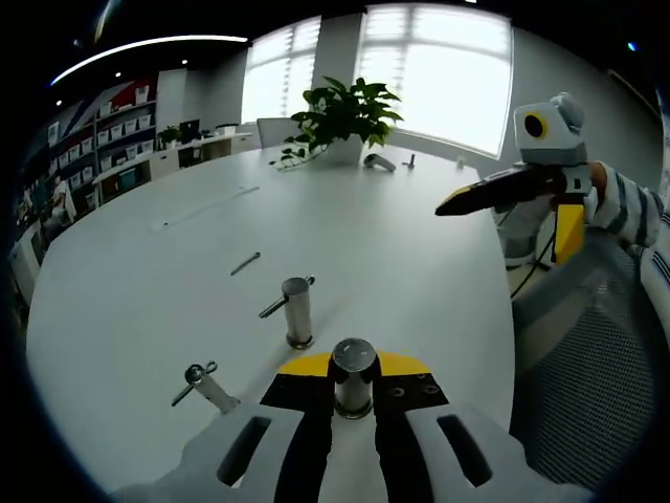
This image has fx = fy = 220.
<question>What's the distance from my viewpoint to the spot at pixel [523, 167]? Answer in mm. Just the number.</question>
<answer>168</answer>
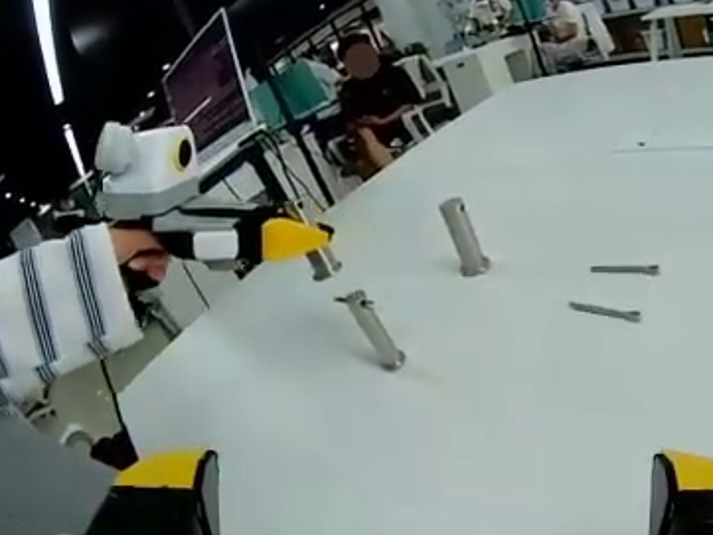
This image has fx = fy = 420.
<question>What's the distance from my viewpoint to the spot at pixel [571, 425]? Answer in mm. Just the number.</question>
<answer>181</answer>
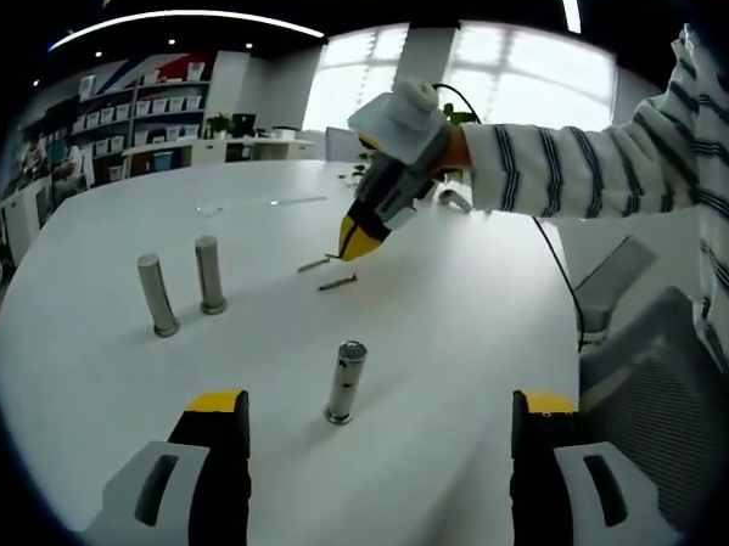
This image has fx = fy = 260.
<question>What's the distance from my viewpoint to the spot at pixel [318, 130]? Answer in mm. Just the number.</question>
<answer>3646</answer>
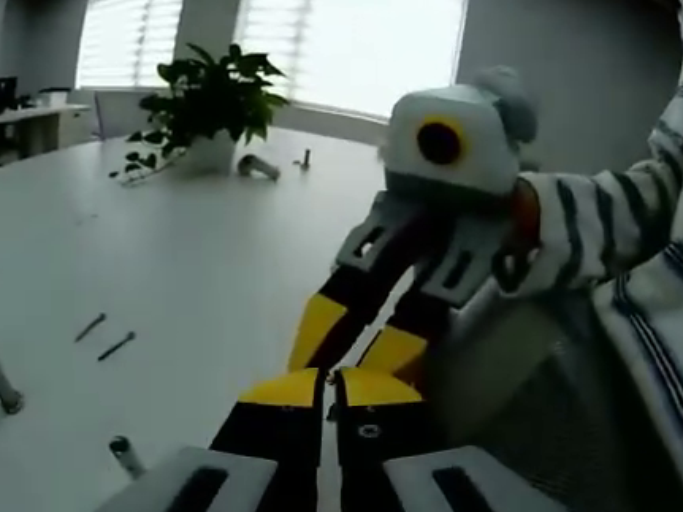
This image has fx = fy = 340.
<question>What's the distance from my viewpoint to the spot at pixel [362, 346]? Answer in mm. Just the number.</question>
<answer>370</answer>
